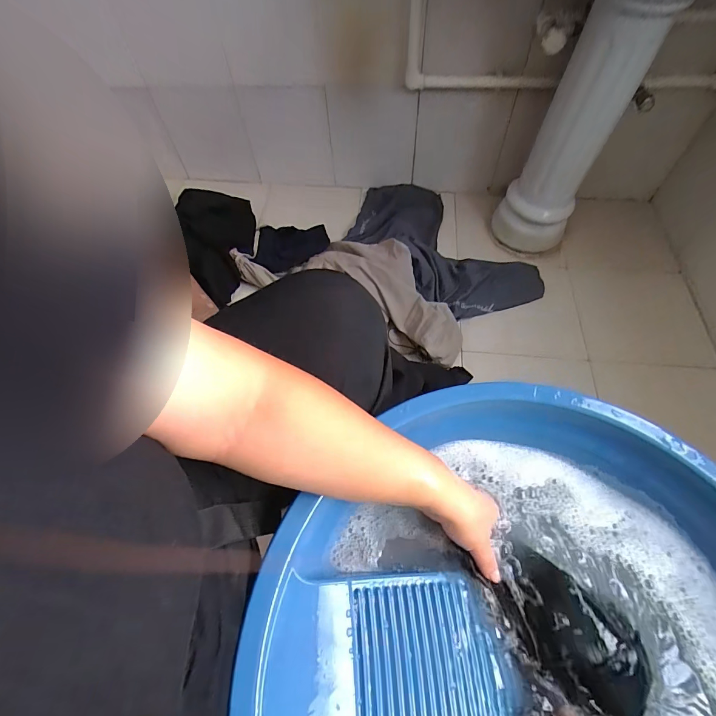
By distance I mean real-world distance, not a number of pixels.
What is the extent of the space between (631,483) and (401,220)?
2.768 ft

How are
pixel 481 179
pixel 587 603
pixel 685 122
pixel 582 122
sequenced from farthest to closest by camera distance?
pixel 481 179 > pixel 685 122 > pixel 582 122 > pixel 587 603

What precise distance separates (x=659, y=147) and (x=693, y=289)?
367mm

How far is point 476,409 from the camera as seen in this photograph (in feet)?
1.34

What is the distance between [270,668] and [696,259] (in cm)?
124.9

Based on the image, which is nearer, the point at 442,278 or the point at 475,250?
the point at 442,278

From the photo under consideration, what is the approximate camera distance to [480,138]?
108.1 centimetres

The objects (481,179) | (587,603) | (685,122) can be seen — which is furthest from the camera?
(481,179)

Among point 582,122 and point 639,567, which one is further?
point 582,122

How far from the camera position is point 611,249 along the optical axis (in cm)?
103.1

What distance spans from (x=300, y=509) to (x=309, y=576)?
0.06 metres

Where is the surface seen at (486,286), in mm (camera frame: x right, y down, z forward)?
(329, -184, 965)

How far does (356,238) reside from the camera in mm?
1098

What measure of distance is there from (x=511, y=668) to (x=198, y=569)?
0.30 meters

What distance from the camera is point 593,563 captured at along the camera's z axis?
37.8 cm

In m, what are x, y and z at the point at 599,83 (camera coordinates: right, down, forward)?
(0.462, -0.526, 0.721)

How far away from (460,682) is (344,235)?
102.8 centimetres

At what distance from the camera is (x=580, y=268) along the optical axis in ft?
3.37

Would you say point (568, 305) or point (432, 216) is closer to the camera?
point (568, 305)

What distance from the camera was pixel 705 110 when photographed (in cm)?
88.0

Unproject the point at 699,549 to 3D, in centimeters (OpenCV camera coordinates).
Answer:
(34.4, 19.3, 37.9)

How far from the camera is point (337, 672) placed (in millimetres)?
305

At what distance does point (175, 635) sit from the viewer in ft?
0.78
